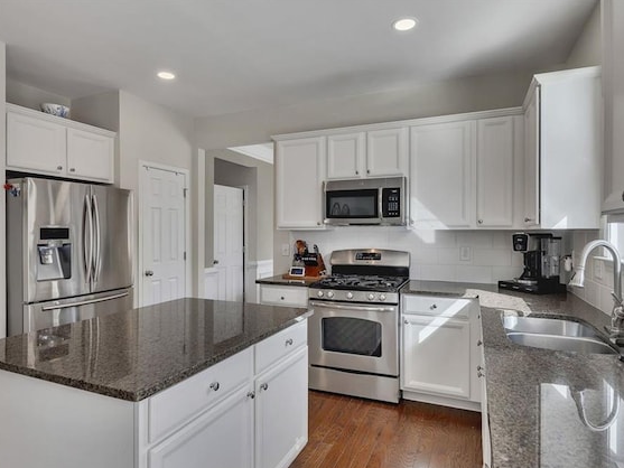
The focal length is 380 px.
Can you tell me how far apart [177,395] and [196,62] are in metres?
2.59

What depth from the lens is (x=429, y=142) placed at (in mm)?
3067

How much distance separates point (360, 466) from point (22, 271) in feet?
8.49

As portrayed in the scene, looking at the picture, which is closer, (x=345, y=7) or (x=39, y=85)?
(x=345, y=7)

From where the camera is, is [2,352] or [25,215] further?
[25,215]

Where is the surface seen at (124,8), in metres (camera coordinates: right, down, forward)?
(-1.11, -1.33, 2.25)

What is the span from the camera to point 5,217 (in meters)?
2.71

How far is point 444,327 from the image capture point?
2.75 m

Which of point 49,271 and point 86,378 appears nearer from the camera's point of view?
point 86,378

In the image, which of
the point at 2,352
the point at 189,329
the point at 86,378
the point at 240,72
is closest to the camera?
the point at 86,378

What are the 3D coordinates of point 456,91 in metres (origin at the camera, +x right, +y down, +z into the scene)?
(1.25, -1.23, 3.26)

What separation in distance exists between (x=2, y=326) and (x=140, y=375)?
2.25 meters

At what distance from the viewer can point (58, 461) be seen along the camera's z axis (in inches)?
48.8

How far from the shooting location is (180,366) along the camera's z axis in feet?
4.10

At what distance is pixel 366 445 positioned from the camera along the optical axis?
7.78ft

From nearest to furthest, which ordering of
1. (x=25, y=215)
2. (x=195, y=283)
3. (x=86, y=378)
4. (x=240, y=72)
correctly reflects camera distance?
(x=86, y=378) → (x=25, y=215) → (x=240, y=72) → (x=195, y=283)

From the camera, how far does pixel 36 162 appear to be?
116 inches

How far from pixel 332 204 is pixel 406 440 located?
1.90m

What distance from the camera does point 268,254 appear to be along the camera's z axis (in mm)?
6376

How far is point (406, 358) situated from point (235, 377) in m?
1.73

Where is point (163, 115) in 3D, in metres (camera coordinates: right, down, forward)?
(-1.57, -1.25, 4.00)

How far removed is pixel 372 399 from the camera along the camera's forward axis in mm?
2950

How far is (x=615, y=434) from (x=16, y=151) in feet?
11.9
